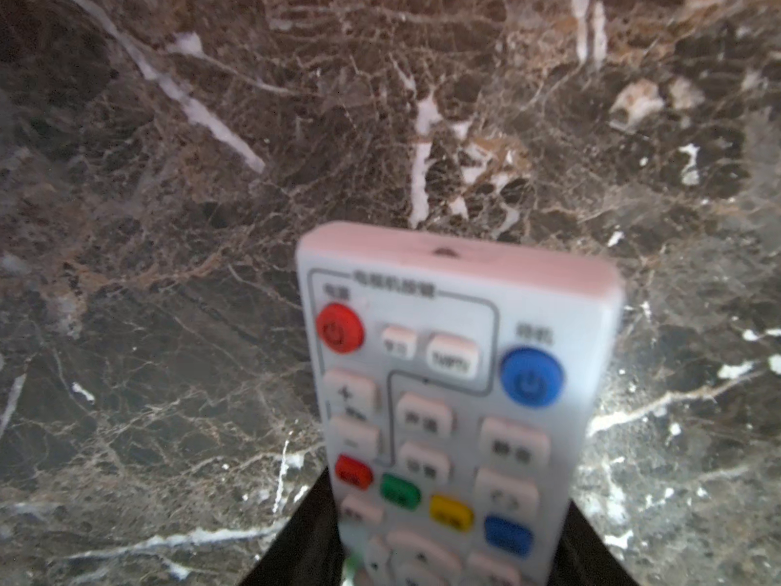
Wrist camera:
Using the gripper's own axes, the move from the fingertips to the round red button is 15 millimetres left, 58 millimetres up and 17 millimetres back.
